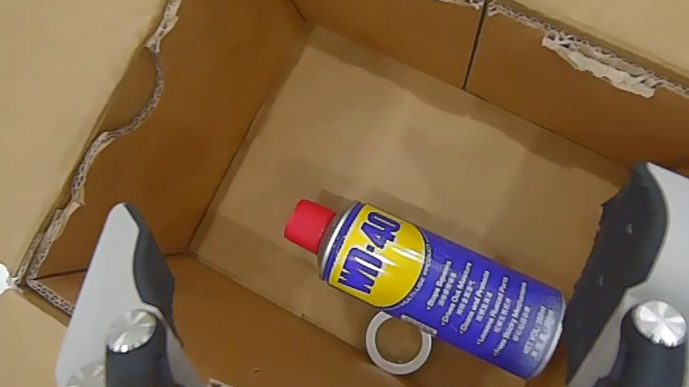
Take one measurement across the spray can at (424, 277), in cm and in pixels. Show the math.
Physical size ≈ 5.9 cm
Opposite edges: (405, 319), (443, 238)
Size in pixels = sqrt((443 - 405)^2 + (319 - 238)^2) = 89 px
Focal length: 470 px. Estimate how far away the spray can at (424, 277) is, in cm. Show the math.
Distance from the camera = focal length * physical size / size in pixels = 470 * 5.9 / 89 = 31.2 cm
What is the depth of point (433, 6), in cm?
24.9
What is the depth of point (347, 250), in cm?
30.5
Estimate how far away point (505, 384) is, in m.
0.36
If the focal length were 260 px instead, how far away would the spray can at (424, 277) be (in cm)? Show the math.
Distance from the camera = focal length * physical size / size in pixels = 260 * 5.9 / 89 = 17.2 cm
